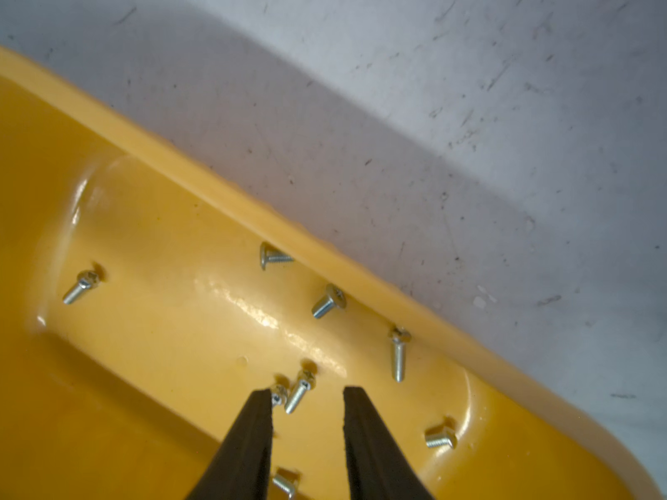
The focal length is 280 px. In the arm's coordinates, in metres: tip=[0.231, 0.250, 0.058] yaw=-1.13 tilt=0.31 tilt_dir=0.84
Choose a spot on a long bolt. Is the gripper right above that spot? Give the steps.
Long bolt: at (305, 382)
Spot straight below the gripper: (317, 339)
Offset right in the picture ≈ -0.005 m
Offset up in the picture ≈ -0.021 m
Picture right, in the arm's axes = (cos(yaw), sin(yaw)) = (cos(-1.13), sin(-1.13)) = (0.427, -0.904)
Picture up, in the arm's axes = (-sin(yaw), cos(yaw)) = (0.904, 0.427)
Move = offset right × picture right + offset up × picture up = -0.005 × (0.427, -0.904) + (-0.021) × (0.904, 0.427) = (-0.021, -0.004) m
Goal = tip + move = (0.231, 0.250) + (-0.021, -0.004) = (0.210, 0.246) m
Distance to move = √((-0.021)² + (-0.004)²) = 0.021 m
Lined up (within 0.02 m)? 0.021 ≥ 0.02, so no
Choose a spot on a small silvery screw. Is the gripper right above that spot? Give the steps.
Small silvery screw: at (399, 349)
Spot straight below the gripper: (317, 339)
Offset right in the picture ≈ 0.038 m
Offset up in the picture ≈ 0.000 m
Picture right, in the arm's axes = (cos(yaw), sin(yaw)) = (cos(-1.13), sin(-1.13)) = (0.427, -0.904)
Picture up, in the arm's axes = (-sin(yaw), cos(yaw)) = (0.904, 0.427)
Move = offset right × picture right + offset up × picture up = 0.038 × (0.427, -0.904) + 0.000 × (0.904, 0.427) = (0.016, -0.034) m
Goal = tip + move = (0.231, 0.250) + (0.016, -0.034) = (0.247, 0.216) m
Distance to move = √(0.016² + (-0.034)²) = 0.038 m
Lined up (within 0.02 m)? 0.038 ≥ 0.02, so no
